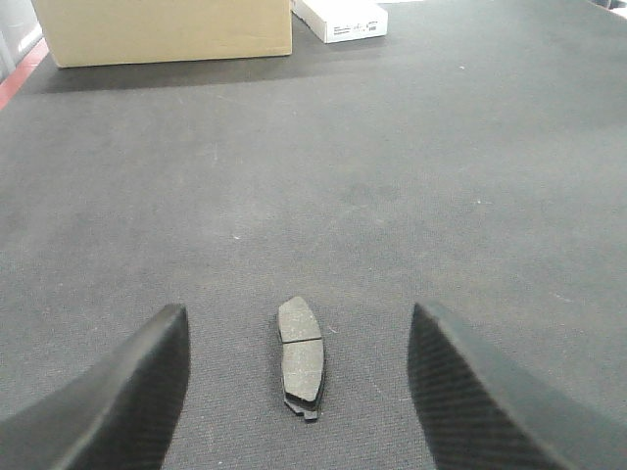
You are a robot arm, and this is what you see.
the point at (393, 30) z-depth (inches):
41.3
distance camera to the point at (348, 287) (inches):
17.7
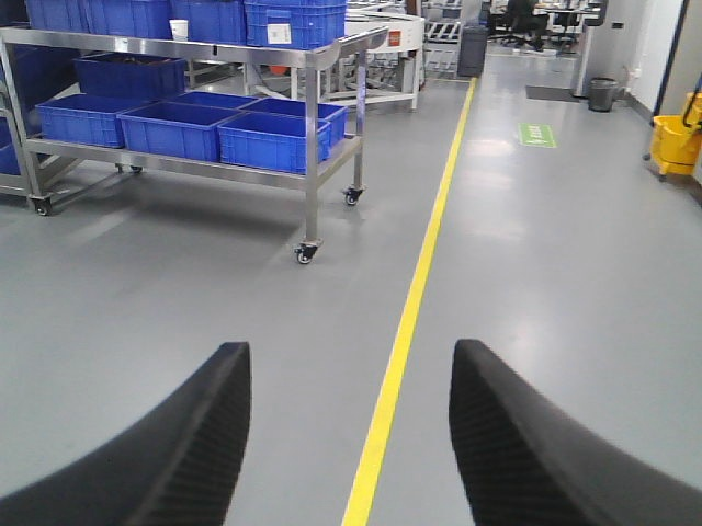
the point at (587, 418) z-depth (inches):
63.4
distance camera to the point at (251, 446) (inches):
57.3
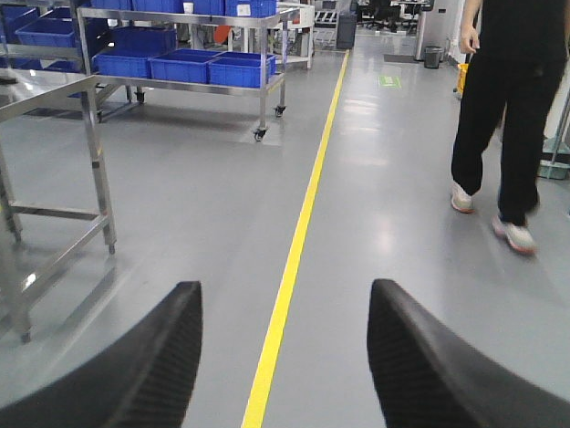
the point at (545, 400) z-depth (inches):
2.7
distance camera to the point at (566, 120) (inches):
119.1
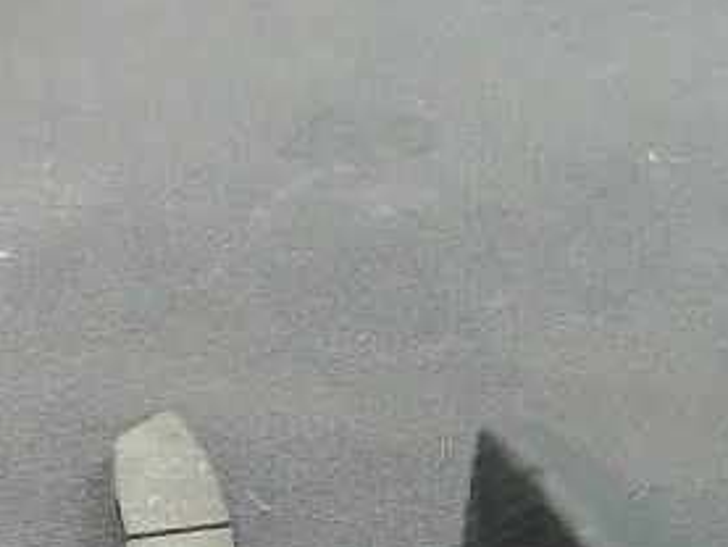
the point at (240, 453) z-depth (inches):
17.0
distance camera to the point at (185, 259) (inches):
19.8
